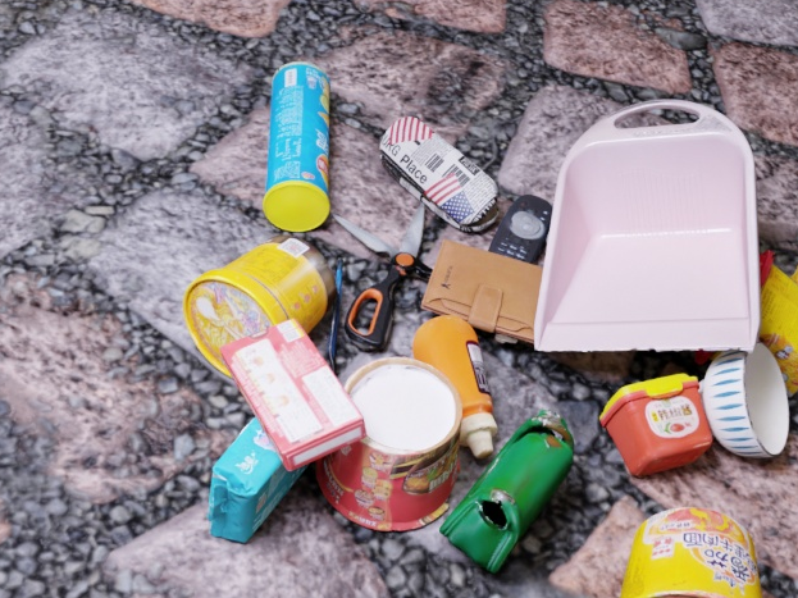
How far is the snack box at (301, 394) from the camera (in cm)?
101.7
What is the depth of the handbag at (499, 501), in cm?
105.4
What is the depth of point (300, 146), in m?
1.284
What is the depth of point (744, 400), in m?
1.149
